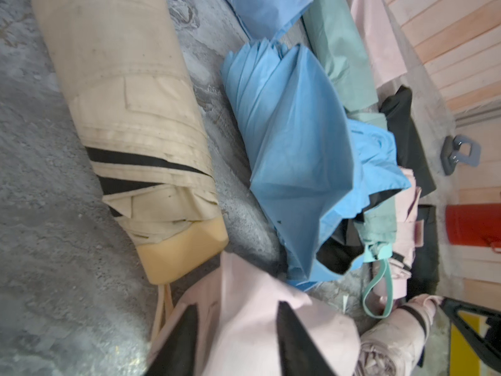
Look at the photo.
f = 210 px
The sideways and vertical offset from the gripper's axis to the fabric at x=112, y=41 is 5.4cm to the left and 10.1cm up.
Along the tool axis, the fabric at x=112, y=41 sits beyond the tool tip by 4.6cm.
